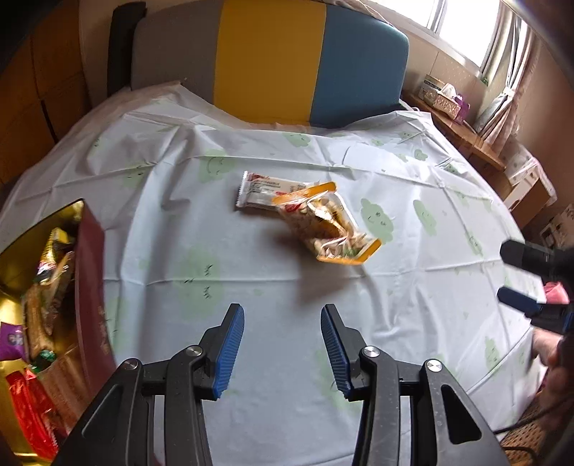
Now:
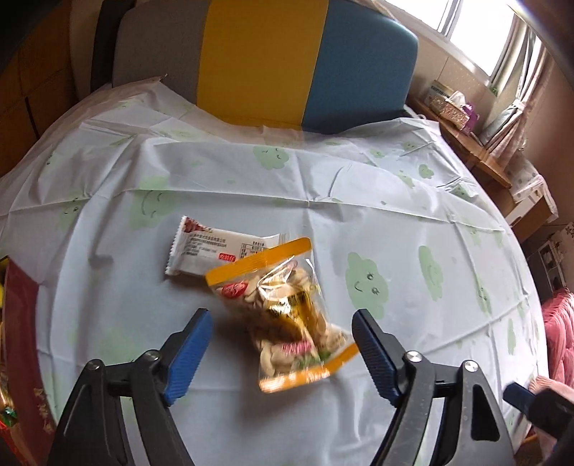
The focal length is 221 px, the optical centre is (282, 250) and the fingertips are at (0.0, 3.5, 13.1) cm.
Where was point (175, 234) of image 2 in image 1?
[241, 182]
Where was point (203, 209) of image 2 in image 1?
[256, 169]
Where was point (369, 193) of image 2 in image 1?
[372, 163]
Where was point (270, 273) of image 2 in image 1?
[314, 199]
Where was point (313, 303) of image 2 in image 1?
[343, 218]
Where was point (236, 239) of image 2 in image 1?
[287, 183]
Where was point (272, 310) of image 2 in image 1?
[318, 217]
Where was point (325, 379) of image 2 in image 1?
[357, 274]
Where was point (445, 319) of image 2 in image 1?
[441, 250]
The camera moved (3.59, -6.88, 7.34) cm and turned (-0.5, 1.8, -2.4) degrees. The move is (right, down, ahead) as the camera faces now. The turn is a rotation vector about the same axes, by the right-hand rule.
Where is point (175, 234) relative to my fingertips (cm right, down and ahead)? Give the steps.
Same point in image 1: (241, 182)
Lens distortion: too large to triangulate
Depth: about 16.2 cm
Right of the camera: about -8.5 cm
Down from the camera: about -1.3 cm
From the fingertips = (right, down, depth) - fingertips = (-8.5, -1.3, 16.2) - (0.0, 3.5, 13.1) = (-8.5, -4.8, 3.1) cm
If I closed now, would that point be between the fingertips? no
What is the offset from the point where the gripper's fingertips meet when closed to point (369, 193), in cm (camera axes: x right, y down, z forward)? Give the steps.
Same point in image 1: (372, 163)
Lens distortion: too large to triangulate
Depth: about 25.5 cm
Right of the camera: about 11.0 cm
Down from the camera: about -7.1 cm
From the fingertips = (right, down, depth) - fingertips = (11.0, -7.1, 25.5) - (0.0, 3.5, 13.1) = (11.0, -10.6, 12.4) cm
If I closed now, would that point be between the fingertips? no
